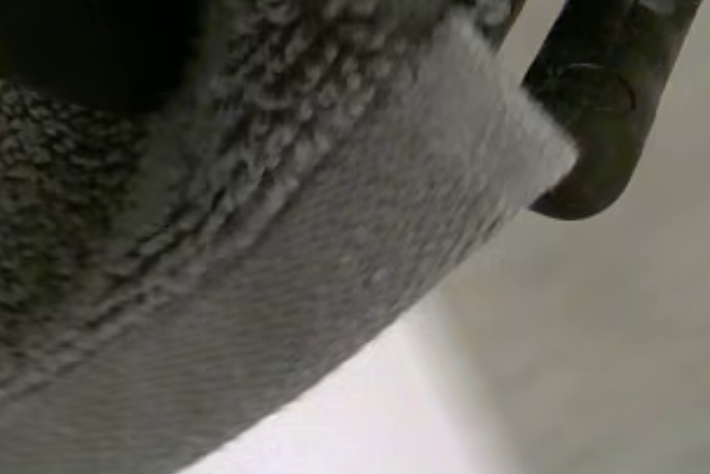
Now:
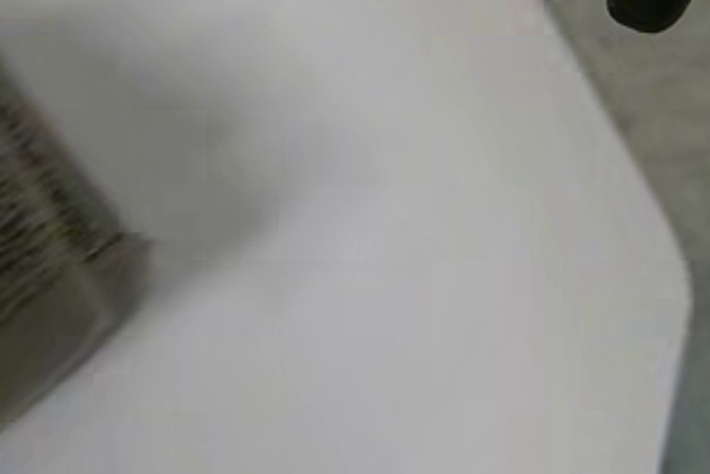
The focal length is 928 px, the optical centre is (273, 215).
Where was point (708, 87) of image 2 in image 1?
[536, 400]
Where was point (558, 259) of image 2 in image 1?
out of view
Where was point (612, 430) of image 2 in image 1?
out of view
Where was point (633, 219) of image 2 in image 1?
out of view
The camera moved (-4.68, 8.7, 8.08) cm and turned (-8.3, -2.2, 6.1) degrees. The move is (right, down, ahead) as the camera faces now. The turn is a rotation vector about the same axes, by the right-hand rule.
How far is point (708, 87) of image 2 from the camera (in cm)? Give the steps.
Same point in image 1: (536, 400)
Lens distortion: small
Without the rotation = (536, 400) rotated by (8.3, 2.2, -6.1) degrees = (581, 234)
Shift in y = 234 - 87 = 147 px
Pixels from centre = 234 - 215 = 19 px
Depth = (focal length · move down - pixels from centre · move ahead) / shift = (928 · 8.7 - 19 · 8.08) / 147 = (8073.6 - 153.52) / 147 = 7920.08 / 147 = 53.9 cm
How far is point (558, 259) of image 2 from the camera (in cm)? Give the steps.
Same point in image 1: out of view, so can't triangulate
Depth by eye ≈ 42.7 cm
